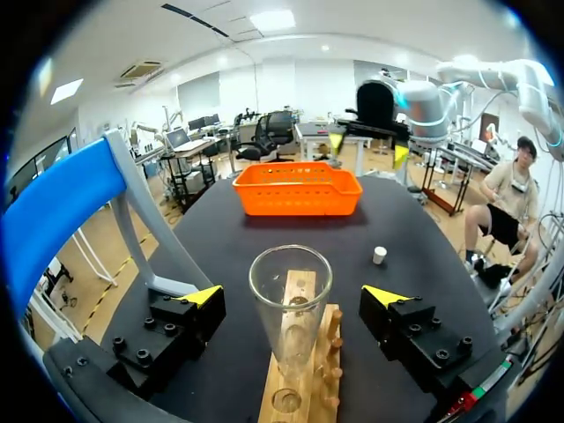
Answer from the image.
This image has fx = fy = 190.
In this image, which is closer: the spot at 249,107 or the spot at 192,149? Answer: The spot at 192,149
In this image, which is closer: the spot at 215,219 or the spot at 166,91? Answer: The spot at 215,219
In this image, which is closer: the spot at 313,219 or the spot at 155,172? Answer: The spot at 313,219
